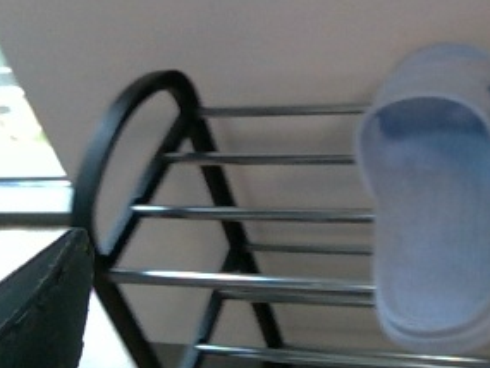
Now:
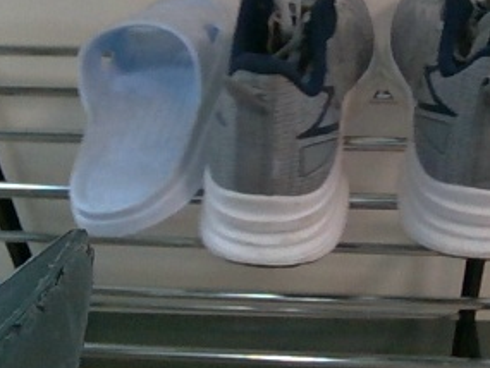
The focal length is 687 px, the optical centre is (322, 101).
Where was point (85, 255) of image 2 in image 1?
on the gripper
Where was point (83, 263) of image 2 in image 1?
on the gripper
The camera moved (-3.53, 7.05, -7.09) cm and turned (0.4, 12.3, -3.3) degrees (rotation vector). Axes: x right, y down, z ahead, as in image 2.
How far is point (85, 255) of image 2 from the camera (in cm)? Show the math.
Same point in image 1: it moves with the camera, so can't triangulate
Depth by eye ~ 9.7 cm
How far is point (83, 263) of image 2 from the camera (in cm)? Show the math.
Same point in image 1: it moves with the camera, so can't triangulate
Depth by eye ~ 9.6 cm
